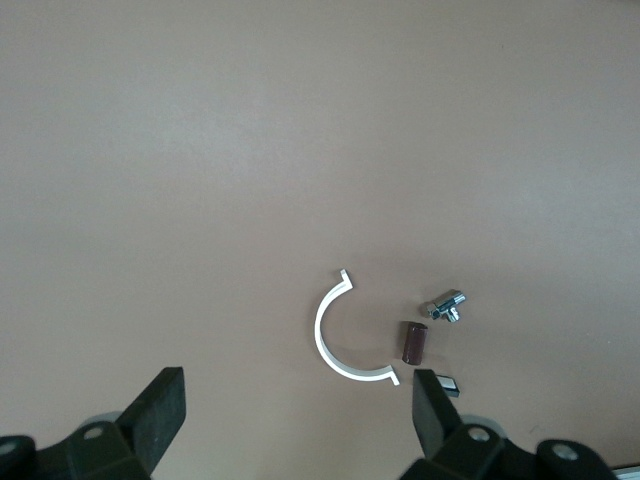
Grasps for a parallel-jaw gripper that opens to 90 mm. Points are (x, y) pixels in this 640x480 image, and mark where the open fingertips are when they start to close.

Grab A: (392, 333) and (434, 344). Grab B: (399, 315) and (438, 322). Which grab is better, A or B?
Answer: A

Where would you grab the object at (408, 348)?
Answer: [[398, 338], [428, 344]]

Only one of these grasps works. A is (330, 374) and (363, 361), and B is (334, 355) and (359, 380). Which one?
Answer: A

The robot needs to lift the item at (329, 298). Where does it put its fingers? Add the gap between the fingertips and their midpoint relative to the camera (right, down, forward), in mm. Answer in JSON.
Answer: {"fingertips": [[316, 354], [334, 345]], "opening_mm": 32, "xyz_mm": [4, 168, 615]}

